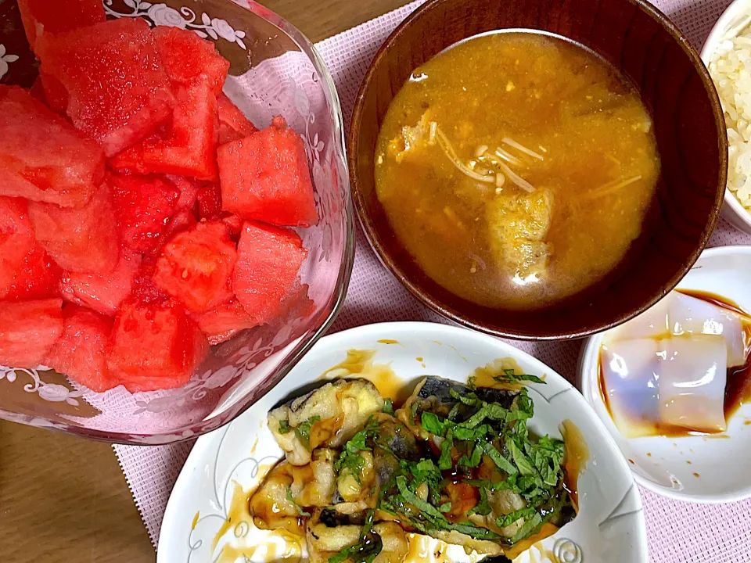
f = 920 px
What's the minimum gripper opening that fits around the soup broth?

~8.9 centimeters

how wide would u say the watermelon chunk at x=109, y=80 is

~3.5 centimeters

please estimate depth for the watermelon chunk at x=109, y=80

~25.3 centimeters

